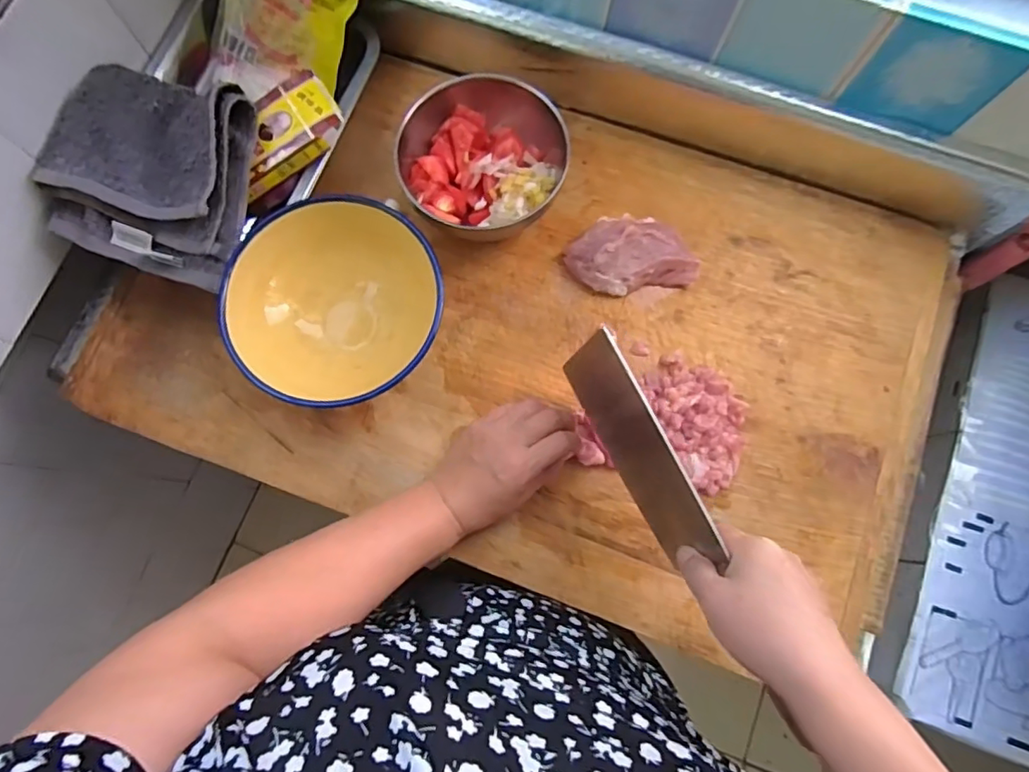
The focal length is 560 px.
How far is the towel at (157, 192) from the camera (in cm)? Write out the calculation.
Edges: (37, 153), (244, 223)
Actual span ≈ 18.3 cm
Span in the image = √((244 - 37)² + (223 - 153)²) = 219 px
Depth = focal length × actual span / span in the image = 560 × 18.3 / 219 = 46.8 cm
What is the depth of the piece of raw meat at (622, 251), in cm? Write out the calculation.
Edges: (566, 269), (690, 251)
Actual span ≈ 11.5 cm
Span in the image = √((690 - 566)² + (269 - 251)²) = 125 px
Depth = focal length × actual span / span in the image = 560 × 11.5 / 125 = 51.5 cm
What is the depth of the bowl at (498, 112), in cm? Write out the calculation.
Edges: (394, 157), (570, 157)
Actual span ≈ 16.3 cm
Span in the image = 570 - 394 = 176 px
Depth = focal length × actual span / span in the image = 560 × 16.3 / 176 = 51.9 cm
